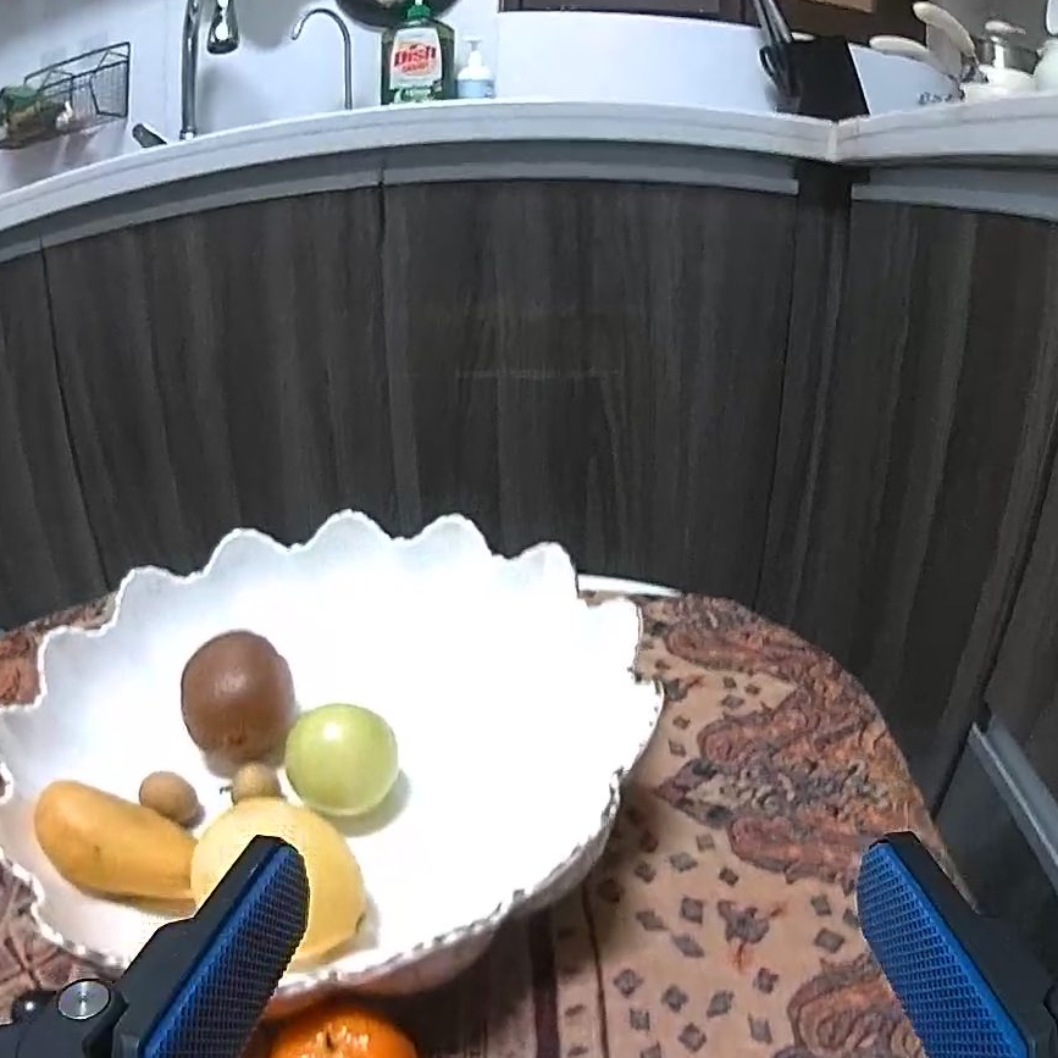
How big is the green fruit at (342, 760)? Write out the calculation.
Real size: about 4.3 cm
Edges: (342, 704), (342, 814)
Size in pixels = 814 - 704 = 110 px
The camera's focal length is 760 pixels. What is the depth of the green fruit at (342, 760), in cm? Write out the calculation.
Depth = focal length * real size / size in pixels = 760 * 4.3 / 110 = 29.7 cm
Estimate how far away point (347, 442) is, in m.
0.736
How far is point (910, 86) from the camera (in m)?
0.903
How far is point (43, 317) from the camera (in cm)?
62.3
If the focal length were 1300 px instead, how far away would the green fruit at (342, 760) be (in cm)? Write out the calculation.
Depth = focal length * real size / size in pixels = 1300 * 4.3 / 110 = 50.8 cm
